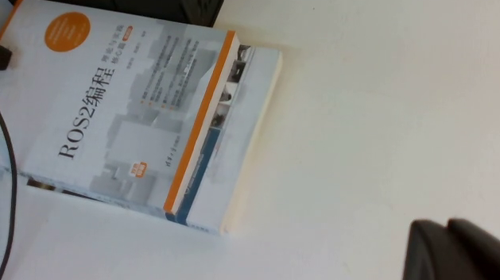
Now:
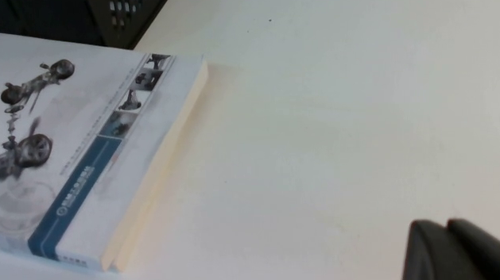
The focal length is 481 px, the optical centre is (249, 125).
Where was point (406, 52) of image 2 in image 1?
[456, 36]
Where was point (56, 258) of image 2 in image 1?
[186, 225]
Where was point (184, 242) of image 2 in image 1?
[272, 209]
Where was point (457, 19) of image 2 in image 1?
out of view
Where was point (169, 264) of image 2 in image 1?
[263, 226]
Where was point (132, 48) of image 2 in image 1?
[213, 24]
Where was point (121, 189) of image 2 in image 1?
[226, 174]
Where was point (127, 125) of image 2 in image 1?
[223, 116]
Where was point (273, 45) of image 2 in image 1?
[336, 24]
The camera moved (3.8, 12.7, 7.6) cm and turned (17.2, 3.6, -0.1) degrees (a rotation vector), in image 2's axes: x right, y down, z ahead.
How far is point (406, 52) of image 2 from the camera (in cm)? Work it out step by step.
Match in image 1: (456, 36)
Lens distortion: small
Without the rotation = (456, 36) rotated by (-17.2, -3.6, 0.1) degrees = (419, 182)
Parallax in y = 182 - 52 = 130 px
Pixels from centre = 182 - 125 = 57 px
Depth = (focal length · move down - pixels from centre · move ahead) / parallax = (481 · 12.7 - 57 · 7.6) / 130 = (6108.7 - 433.2) / 130 = 5675.5 / 130 = 43.7 cm
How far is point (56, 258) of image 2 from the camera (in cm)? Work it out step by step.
Match in image 1: (186, 225)
Lens distortion: small
Without the rotation = (186, 225) rotated by (-17.2, -3.6, 0.1) degrees = (145, 393)
Parallax in y = 393 - 258 = 135 px
Pixels from centre = 393 - 125 = 268 px
Depth = (focal length · move down - pixels from centre · move ahead) / parallax = (481 · 12.7 - 268 · 7.6) / 135 = (6108.7 - 2036.8) / 135 = 4071.9 / 135 = 30.2 cm
